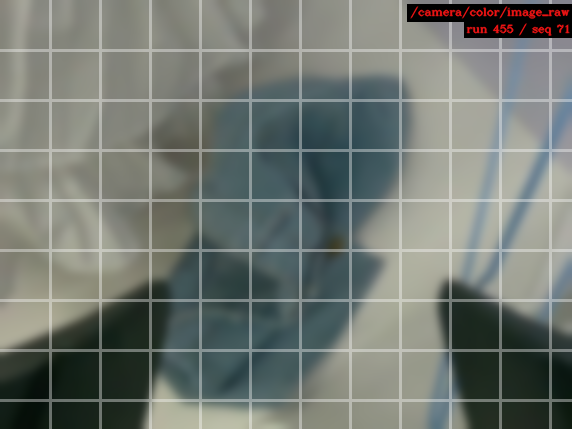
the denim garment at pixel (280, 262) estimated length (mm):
340
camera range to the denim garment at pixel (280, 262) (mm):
414
